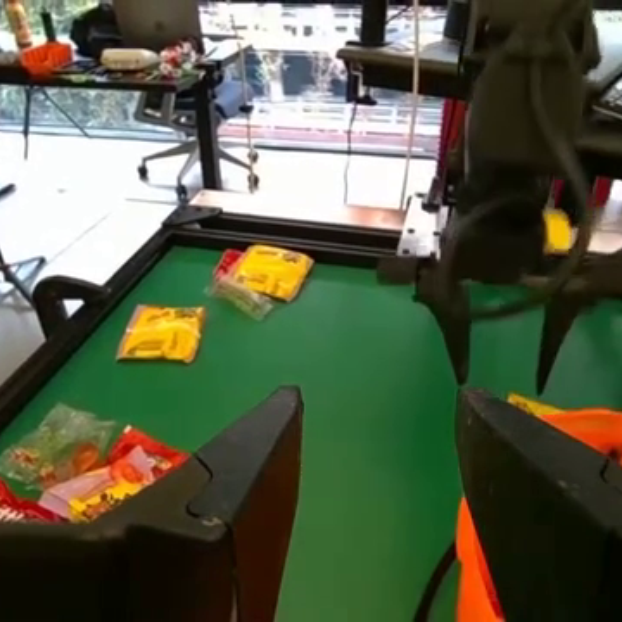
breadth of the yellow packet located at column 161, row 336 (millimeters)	73
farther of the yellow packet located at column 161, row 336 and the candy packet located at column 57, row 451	yellow packet
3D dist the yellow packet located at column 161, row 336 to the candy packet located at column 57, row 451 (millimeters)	150
